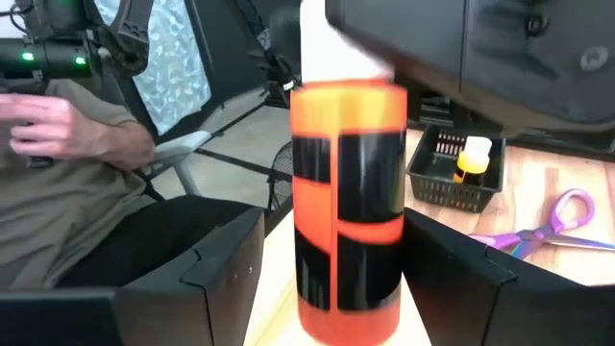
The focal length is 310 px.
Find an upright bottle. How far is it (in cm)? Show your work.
Pixel: (348, 206)
Endpoints: (294, 173), (403, 173)
Apparent size = 403 - 294 = 109 px
Actual size ≈ 2.8 cm
Distance from the camera = focal length * actual size / apparent size = 310 * 2.8 / 109 = 8.0 cm
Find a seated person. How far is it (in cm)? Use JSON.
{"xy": [78, 183], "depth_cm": 59.9}
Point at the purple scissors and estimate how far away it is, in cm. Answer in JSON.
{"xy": [546, 230], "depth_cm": 36.8}
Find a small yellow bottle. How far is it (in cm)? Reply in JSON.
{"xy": [471, 159], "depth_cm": 37.6}
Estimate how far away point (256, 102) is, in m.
2.97
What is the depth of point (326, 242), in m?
0.08
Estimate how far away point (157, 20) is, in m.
2.01
